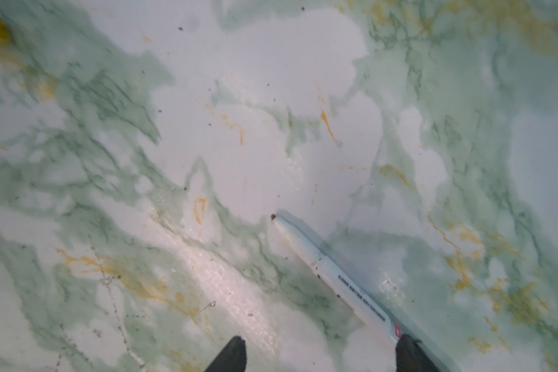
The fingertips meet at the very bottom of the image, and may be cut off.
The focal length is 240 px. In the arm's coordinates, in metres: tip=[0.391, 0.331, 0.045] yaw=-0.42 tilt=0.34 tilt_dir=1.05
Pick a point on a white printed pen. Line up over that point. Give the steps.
White printed pen: at (332, 277)
Spot straight below the gripper: (312, 308)
Gap right in the picture ≈ 0.010 m
Gap up in the picture ≈ 0.017 m
Picture right, in the arm's axes = (cos(yaw), sin(yaw)) = (cos(-0.42), sin(-0.42)) = (0.913, -0.408)
Picture up, in the arm's axes = (-sin(yaw), cos(yaw)) = (0.408, 0.913)
Move = gap right × picture right + gap up × picture up = 0.010 × (0.913, -0.408) + 0.017 × (0.408, 0.913) = (0.016, 0.011) m
Goal = tip + move = (0.391, 0.331) + (0.016, 0.011) = (0.407, 0.342) m
Length of the move = √(0.016² + 0.011²) = 0.019 m
Lined up before the move (within 0.02 m)? 0.019 < 0.02, so yes
